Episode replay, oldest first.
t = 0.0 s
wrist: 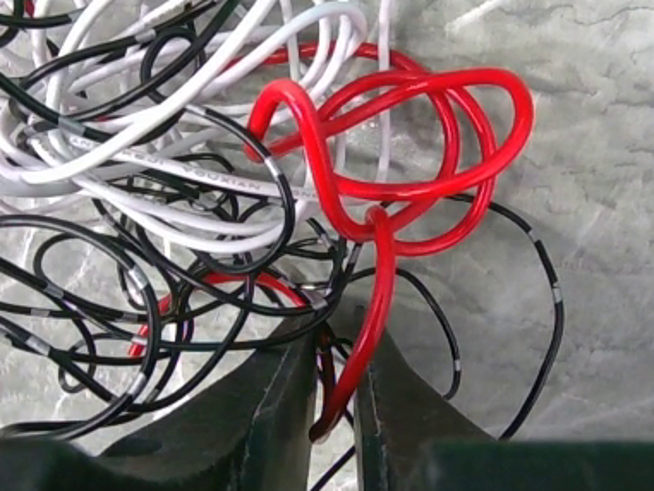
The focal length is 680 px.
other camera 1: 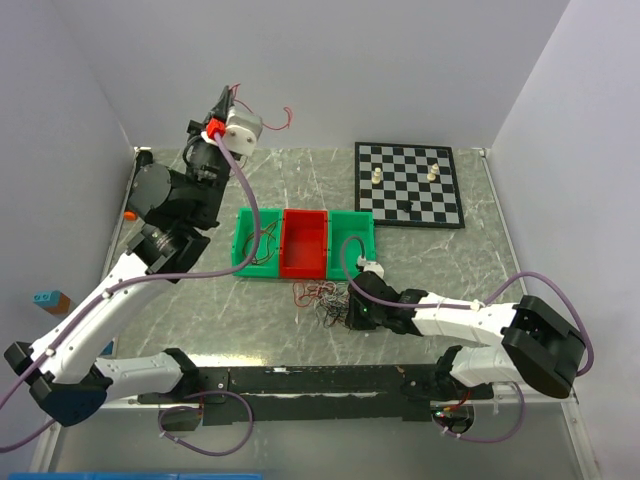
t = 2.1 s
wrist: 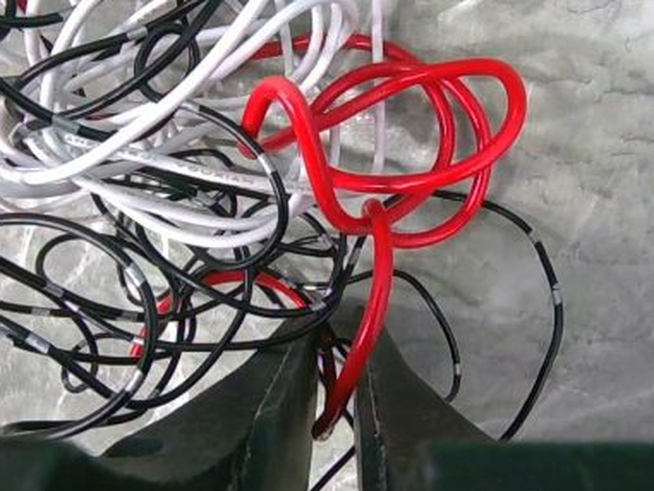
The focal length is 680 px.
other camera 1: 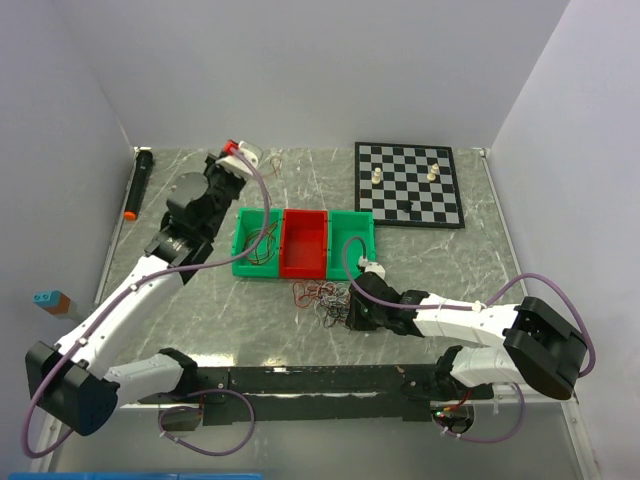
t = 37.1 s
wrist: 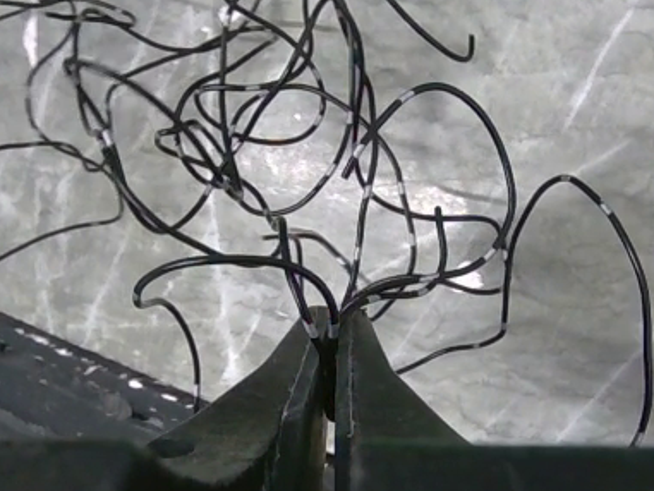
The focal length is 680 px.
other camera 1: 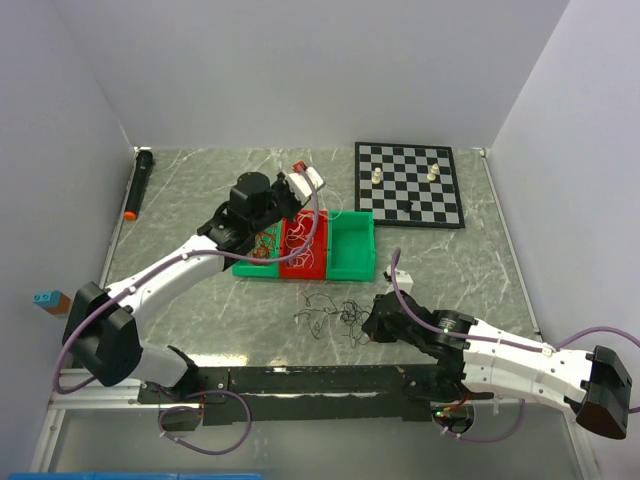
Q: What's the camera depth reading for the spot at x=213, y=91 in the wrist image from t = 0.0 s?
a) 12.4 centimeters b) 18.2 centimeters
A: a
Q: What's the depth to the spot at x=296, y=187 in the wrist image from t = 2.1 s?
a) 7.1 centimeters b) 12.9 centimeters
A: b
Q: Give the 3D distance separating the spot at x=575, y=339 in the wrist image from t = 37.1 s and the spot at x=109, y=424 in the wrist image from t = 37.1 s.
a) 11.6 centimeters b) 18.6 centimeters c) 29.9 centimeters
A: b
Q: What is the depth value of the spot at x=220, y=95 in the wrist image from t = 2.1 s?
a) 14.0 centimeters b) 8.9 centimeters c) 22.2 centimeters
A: a
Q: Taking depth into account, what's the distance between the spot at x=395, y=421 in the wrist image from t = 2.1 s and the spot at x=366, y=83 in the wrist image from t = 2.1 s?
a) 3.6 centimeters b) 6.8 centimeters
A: b
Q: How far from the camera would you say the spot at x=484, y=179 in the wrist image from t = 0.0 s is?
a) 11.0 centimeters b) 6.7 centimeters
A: a
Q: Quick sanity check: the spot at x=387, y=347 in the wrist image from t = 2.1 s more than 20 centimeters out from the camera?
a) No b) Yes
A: a
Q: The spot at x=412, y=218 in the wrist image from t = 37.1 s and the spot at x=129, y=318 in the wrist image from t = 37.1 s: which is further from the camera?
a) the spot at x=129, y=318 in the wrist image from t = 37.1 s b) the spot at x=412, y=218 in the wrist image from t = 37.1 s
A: a
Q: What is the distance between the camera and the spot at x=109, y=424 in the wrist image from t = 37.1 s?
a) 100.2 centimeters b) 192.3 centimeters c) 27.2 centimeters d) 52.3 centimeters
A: c
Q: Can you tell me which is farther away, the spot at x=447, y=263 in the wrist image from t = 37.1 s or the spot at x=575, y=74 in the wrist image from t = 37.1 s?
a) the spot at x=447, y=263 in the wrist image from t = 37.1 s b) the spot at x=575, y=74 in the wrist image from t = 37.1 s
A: a
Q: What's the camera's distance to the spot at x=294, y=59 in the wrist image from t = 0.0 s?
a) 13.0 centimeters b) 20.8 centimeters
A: a
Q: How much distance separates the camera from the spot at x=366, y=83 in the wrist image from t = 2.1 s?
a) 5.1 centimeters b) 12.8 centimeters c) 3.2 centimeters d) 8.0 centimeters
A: b
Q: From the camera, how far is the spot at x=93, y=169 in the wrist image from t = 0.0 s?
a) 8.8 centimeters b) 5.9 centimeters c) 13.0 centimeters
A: c
